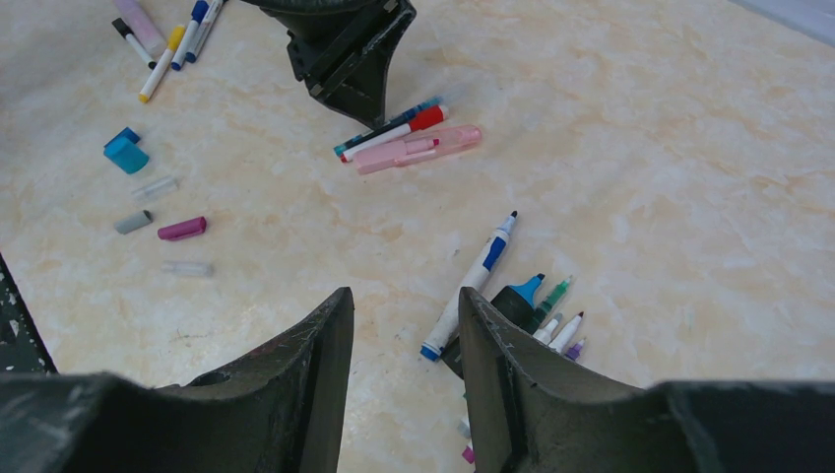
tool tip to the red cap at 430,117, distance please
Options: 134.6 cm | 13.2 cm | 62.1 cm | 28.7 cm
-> 28.7 cm
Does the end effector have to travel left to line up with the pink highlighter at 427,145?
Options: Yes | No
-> No
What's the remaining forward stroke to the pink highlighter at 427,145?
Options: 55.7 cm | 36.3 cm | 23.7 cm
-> 23.7 cm
